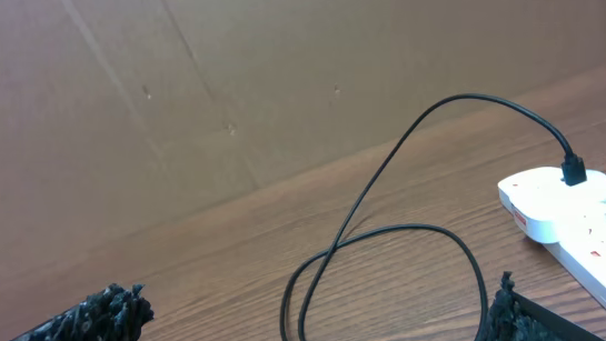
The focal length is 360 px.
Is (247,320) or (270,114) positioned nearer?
(247,320)

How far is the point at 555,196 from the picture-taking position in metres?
0.271

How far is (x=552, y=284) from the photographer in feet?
0.888

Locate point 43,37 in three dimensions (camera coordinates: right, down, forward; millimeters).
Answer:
(-404, -208, 575)

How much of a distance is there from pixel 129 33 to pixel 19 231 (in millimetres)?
471

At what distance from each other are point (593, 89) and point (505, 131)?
144mm

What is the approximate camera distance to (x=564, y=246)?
267 millimetres

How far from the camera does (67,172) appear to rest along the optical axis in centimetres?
67.1

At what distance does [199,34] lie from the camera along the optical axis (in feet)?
1.853

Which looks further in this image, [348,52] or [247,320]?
[348,52]

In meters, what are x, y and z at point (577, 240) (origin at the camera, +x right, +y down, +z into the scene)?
(0.210, 0.053, 0.265)

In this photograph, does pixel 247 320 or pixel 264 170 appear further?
pixel 264 170

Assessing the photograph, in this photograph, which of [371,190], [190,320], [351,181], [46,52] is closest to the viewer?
[190,320]

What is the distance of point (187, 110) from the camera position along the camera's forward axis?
0.615 meters

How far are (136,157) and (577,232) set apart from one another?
642 mm

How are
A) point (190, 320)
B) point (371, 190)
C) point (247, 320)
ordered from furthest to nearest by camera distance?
point (371, 190)
point (190, 320)
point (247, 320)

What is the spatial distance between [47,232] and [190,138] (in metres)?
0.371

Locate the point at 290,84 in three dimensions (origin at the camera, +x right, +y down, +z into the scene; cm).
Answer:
(-1.9, -13.9, 59.1)

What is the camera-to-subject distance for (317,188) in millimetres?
572

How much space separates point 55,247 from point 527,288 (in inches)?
32.39

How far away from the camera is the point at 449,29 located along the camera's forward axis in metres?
0.546

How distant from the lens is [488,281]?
29.7cm

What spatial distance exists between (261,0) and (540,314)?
55.8cm
